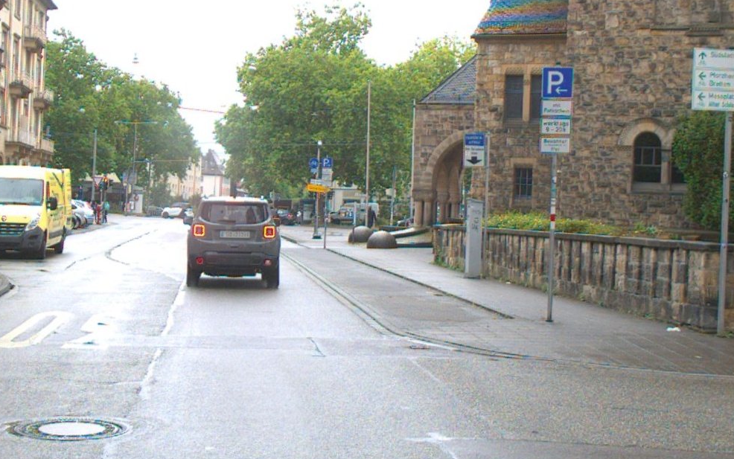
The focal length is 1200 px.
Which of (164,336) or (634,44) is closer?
(164,336)

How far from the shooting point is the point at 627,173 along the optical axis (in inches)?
1387

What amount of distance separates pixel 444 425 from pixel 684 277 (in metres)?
9.15

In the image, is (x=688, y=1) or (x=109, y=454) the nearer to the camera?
(x=109, y=454)

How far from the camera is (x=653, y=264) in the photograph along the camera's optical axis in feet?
59.5

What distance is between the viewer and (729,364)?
543 inches

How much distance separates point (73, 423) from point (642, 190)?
28789 mm

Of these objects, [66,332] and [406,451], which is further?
[66,332]

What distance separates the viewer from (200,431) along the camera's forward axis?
8078 millimetres

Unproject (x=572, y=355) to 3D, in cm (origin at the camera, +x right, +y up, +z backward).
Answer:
(228, -134, -1382)

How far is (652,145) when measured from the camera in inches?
1584

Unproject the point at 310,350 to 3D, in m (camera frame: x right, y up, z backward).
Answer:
(-0.62, -1.26, -13.09)

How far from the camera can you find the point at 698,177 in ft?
107

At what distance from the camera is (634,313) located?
18543mm

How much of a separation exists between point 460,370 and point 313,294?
1018cm

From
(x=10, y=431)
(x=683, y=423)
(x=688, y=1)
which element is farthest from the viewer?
(x=688, y=1)

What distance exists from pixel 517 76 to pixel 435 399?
99.3 feet

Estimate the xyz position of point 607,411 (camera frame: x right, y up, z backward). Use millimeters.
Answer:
(1866, -1352, -9696)

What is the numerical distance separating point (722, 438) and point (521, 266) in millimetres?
16955

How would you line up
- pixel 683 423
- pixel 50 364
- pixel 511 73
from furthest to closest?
pixel 511 73 > pixel 50 364 > pixel 683 423

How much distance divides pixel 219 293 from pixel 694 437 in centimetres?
1381

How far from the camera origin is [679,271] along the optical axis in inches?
677

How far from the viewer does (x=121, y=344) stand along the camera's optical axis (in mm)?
13643
